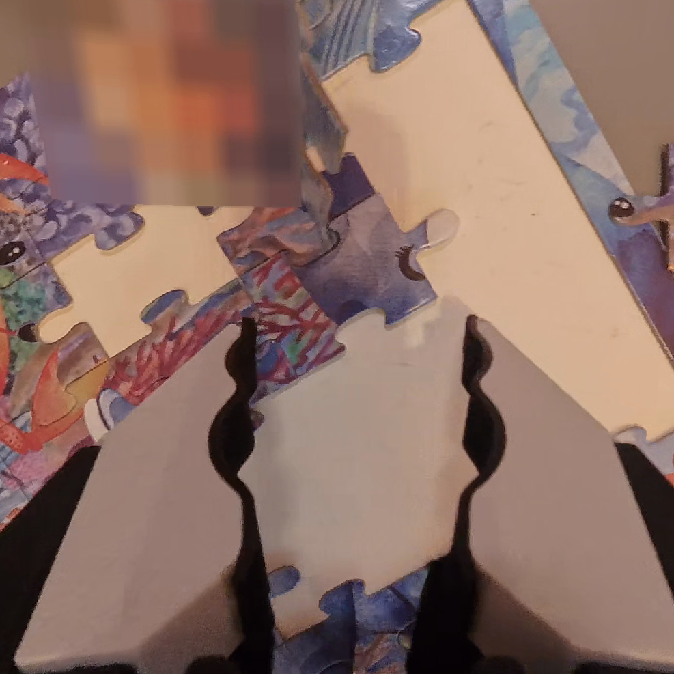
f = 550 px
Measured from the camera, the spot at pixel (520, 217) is 156 millimeters away.
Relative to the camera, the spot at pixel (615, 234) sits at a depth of 152 millimeters.
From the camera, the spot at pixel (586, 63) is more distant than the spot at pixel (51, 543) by 79 millimeters.
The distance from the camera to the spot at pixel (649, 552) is 69 millimeters.
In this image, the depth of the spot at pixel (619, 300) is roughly 153 millimeters.
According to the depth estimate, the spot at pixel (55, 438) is 173 millimeters from the camera.
